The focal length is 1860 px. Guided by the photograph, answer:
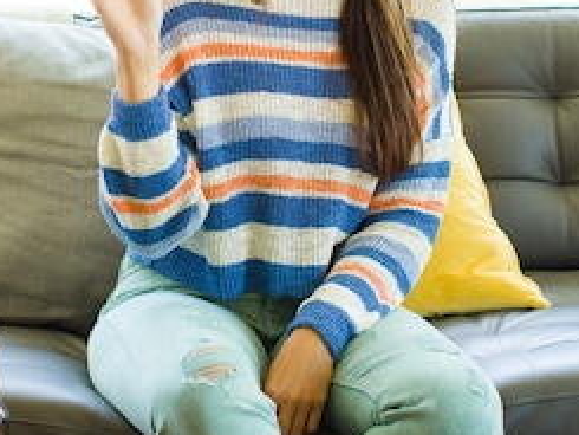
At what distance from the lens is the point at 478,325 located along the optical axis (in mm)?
2575

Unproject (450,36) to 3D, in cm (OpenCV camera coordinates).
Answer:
(21, -24, 247)

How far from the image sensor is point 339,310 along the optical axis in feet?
7.18

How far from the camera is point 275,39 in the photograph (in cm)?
234

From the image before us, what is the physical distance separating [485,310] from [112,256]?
534 millimetres

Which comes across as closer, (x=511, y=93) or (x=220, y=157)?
(x=220, y=157)

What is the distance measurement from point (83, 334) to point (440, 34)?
0.65 metres

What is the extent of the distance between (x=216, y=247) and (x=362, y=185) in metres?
0.22

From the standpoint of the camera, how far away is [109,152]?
215 cm

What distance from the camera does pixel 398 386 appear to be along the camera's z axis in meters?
2.05

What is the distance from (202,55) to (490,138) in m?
0.72

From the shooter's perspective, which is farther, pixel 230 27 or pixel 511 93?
pixel 511 93

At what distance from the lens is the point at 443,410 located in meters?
2.01

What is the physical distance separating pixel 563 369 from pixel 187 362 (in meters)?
0.54

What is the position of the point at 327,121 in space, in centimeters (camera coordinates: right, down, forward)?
(5, -12, 233)

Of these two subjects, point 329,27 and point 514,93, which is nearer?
point 329,27

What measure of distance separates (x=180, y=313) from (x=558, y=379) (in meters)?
0.48

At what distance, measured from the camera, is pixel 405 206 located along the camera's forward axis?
235cm

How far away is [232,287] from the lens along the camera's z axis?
2.28 meters

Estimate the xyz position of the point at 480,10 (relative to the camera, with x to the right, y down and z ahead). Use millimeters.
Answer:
(308, -333, 2981)

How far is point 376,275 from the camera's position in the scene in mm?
2256
